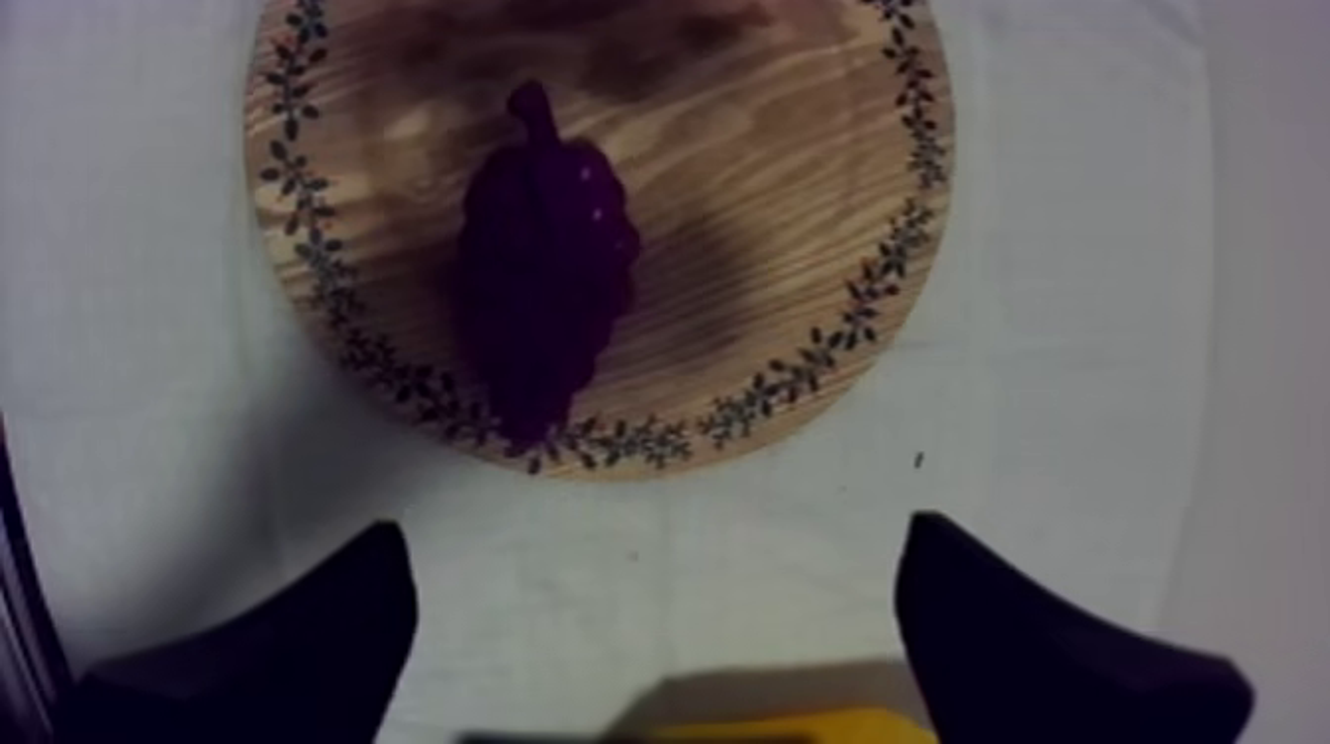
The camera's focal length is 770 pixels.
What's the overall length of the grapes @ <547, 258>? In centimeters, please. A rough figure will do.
It measures roughly 11 cm.

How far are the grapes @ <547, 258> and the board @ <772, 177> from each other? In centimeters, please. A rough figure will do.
I'd say 11 cm.

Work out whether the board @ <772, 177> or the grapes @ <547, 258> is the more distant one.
The board is more distant.

